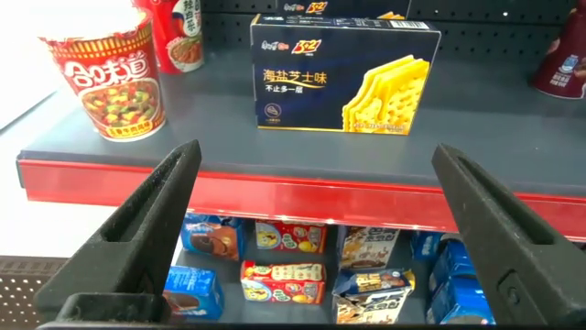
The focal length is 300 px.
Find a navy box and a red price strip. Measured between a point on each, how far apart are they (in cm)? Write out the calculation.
Navy box: pixel (343, 73), depth: about 25.8 cm
Red price strip: pixel (302, 194), depth: about 25.4 cm
Gap in the image plane: about 11.0 cm
Depth gap = 25.8 - 25.4 = 0.4 cm
Distance = sqrt(gap in the image plane^2 + depth gap^2) = sqrt(11.0^2 + 0.4^2) = 11.0 cm
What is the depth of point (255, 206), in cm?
25.9
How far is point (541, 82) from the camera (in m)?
0.390
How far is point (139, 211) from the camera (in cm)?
9.0
